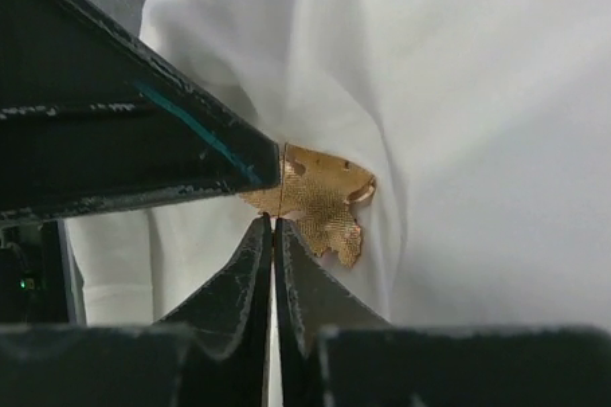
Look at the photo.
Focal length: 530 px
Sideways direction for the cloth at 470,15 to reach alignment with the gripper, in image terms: left.
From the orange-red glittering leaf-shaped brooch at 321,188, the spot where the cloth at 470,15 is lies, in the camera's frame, 4.0 centimetres to the right, 4.9 centimetres up and 1.4 centimetres back.
